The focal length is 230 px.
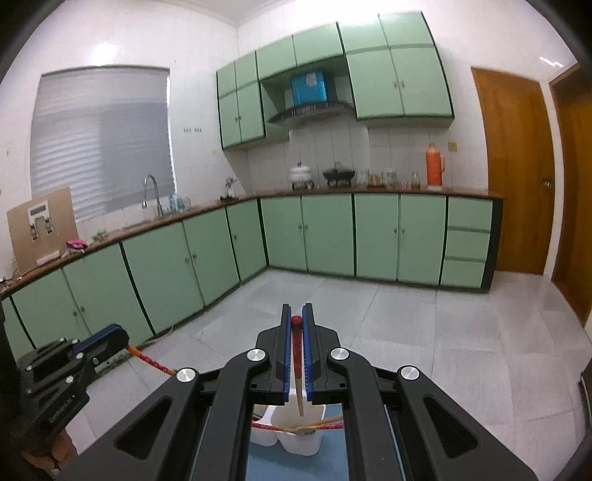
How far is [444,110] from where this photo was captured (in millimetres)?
1152

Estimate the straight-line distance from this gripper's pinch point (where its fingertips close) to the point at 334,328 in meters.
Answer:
1.334

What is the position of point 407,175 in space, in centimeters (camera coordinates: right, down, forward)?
(105.0, -71.7, 187.3)

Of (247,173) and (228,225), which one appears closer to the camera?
(228,225)

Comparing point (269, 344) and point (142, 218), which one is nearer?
point (269, 344)

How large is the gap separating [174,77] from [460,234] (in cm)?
299.4

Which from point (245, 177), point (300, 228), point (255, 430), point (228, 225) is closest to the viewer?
point (255, 430)

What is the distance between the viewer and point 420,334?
1.162 metres

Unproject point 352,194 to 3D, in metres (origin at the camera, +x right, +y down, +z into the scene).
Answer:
(0.434, -0.444, 1.688)

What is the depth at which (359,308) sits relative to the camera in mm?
1534

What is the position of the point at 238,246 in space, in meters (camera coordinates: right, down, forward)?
(-0.510, -0.042, 1.987)

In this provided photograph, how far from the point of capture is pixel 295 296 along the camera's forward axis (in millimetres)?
1810

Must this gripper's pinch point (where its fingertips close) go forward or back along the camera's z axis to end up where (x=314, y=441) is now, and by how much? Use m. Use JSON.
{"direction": "forward", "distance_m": 0.116}

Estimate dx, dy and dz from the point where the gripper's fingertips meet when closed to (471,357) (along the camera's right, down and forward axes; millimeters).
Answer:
(956, 542, 735)

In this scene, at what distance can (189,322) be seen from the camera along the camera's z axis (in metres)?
1.539

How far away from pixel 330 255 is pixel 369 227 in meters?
0.442

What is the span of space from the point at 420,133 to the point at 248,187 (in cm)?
209.5

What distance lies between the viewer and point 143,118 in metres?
1.451

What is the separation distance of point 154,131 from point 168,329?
1.743 m

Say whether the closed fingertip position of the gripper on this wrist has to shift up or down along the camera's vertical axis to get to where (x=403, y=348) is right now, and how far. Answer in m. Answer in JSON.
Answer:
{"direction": "down", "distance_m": 0.504}

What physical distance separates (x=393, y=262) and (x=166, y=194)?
6.823ft

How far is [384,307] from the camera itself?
58.68 inches

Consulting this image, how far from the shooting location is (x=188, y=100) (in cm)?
180.9

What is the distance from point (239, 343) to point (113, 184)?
1.606m

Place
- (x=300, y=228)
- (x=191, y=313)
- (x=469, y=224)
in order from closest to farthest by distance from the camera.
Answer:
(x=469, y=224), (x=191, y=313), (x=300, y=228)

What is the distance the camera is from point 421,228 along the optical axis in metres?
1.487

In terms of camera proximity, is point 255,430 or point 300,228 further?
point 300,228
